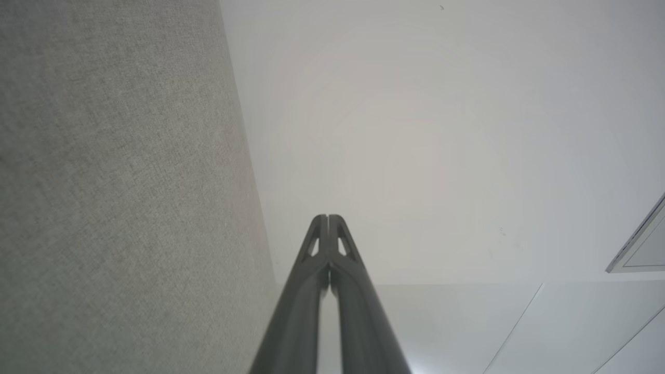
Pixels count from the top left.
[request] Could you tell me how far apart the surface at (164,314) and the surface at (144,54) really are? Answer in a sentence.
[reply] A straight line from the surface at (164,314) to the surface at (144,54) would be 19.2 centimeters long.
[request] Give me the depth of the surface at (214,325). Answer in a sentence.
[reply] The surface at (214,325) is at a depth of 25.9 centimeters.
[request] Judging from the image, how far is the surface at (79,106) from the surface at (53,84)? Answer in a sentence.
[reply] Between the surface at (79,106) and the surface at (53,84), the distance is 1.5 centimeters.
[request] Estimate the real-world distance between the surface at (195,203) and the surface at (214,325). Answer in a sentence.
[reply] Measured point to point, the surface at (195,203) and the surface at (214,325) are 13.4 centimeters apart.
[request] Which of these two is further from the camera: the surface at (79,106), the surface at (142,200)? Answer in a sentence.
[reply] Of the surface at (79,106) and the surface at (142,200), the more distant from the viewpoint is the surface at (142,200).
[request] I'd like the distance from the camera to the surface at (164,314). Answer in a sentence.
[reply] The range from the camera to the surface at (164,314) is 18.7 centimeters.
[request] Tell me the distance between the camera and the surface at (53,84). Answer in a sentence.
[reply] Looking through the camera, the surface at (53,84) is about 11.5 centimeters away.
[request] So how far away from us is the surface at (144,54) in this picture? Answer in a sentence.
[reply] In camera coordinates, the surface at (144,54) has a depth of 17.4 centimeters.
